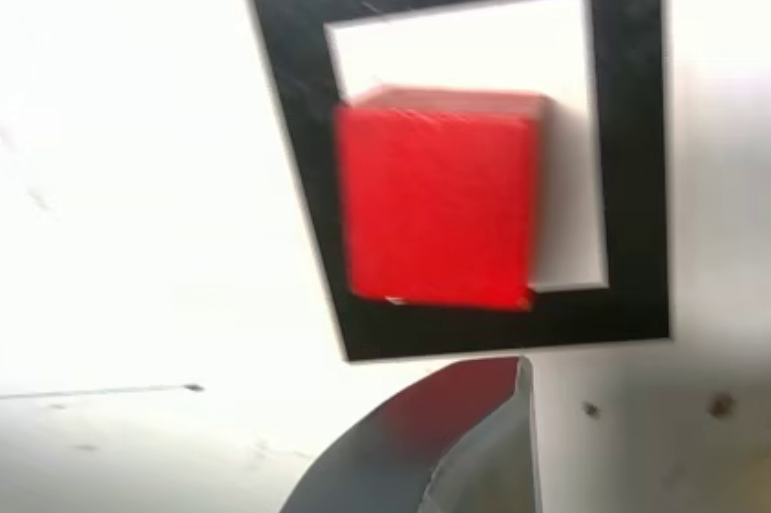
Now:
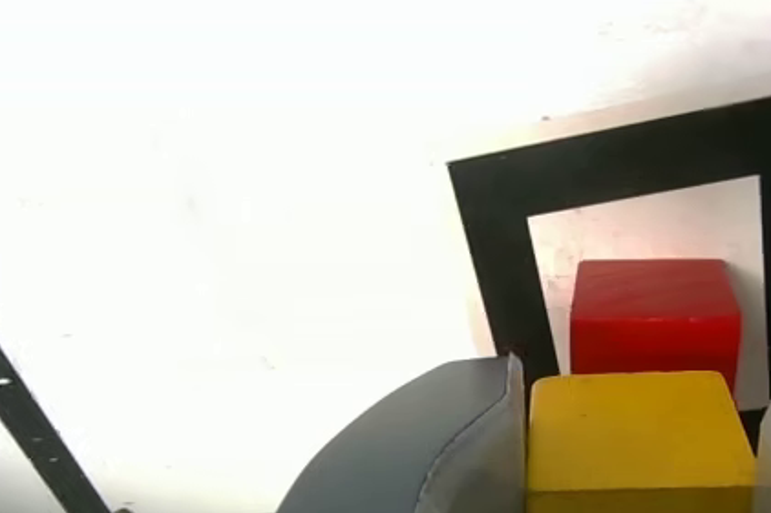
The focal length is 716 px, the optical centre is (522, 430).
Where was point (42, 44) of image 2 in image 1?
out of view
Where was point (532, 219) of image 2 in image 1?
[331, 29]
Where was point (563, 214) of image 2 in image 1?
[369, 29]
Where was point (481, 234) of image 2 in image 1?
[279, 49]
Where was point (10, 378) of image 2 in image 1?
out of view
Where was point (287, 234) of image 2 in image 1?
[57, 35]
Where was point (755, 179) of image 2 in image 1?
[579, 0]
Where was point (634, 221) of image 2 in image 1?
[447, 42]
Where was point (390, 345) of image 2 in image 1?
[184, 187]
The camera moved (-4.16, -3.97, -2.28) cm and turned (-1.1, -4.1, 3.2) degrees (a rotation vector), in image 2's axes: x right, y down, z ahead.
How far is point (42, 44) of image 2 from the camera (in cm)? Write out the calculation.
Match in image 1: out of view, so can't triangulate
Estimated depth ≈ 18.7 cm
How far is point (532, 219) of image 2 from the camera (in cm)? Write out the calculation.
Match in image 1: (331, 29)
Lens distortion: small
Corrected for the turn = (331, 29) rotated by (1.1, 4.1, -3.2) degrees = (361, 28)
Shift in y = 28 − 219 = -191 px
Pixels from centre = 28 − 430 = -402 px
Depth = (focal length × move down − pixels from centre × move ahead) ÷ shift = (716 × (-3.97) − (-402) × (-2.28)) ÷ (-191) = (-2842.52 − 916.56) ÷ (-191) = -3759.08 ÷ (-191) = 19.7 cm
